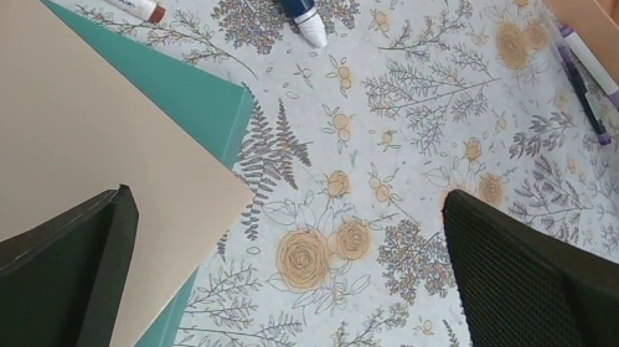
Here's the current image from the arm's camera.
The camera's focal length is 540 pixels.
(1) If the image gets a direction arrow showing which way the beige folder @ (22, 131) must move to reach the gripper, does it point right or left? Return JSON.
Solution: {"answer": "right"}
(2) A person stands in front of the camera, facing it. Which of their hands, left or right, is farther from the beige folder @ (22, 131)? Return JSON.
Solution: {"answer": "left"}
